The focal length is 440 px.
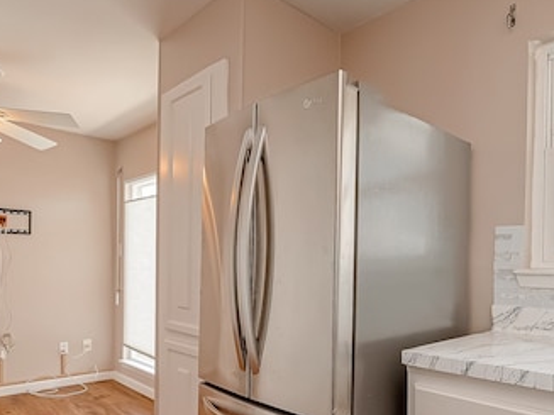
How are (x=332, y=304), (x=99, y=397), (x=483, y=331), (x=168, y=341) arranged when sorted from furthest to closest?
(x=99, y=397) → (x=168, y=341) → (x=483, y=331) → (x=332, y=304)

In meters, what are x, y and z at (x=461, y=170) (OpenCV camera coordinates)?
(0.81, -0.15, 1.85)

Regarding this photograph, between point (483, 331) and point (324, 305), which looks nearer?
point (324, 305)

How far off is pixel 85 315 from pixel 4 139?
6.08ft

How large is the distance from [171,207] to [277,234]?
4.24 feet

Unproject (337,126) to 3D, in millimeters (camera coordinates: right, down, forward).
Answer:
(189, -230, 1327)

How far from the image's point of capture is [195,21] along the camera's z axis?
2.63m

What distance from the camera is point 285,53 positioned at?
2.41 metres

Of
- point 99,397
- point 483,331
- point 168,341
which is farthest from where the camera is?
point 99,397

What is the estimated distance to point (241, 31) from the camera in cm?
226

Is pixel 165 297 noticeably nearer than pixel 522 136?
No

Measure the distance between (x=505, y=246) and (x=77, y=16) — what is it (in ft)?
8.39

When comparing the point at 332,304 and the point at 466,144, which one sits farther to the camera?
the point at 466,144

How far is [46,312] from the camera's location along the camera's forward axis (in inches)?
180

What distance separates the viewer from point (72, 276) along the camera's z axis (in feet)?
15.7

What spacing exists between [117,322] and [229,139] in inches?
153

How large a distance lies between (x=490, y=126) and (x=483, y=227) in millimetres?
447

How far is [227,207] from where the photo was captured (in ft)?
5.51

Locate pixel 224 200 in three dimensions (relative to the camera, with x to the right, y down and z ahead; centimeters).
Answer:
(-19, -1, 171)

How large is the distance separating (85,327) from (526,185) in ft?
14.9

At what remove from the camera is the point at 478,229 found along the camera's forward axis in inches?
73.3

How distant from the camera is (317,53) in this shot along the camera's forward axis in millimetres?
2607

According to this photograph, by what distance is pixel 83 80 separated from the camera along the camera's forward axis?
363cm
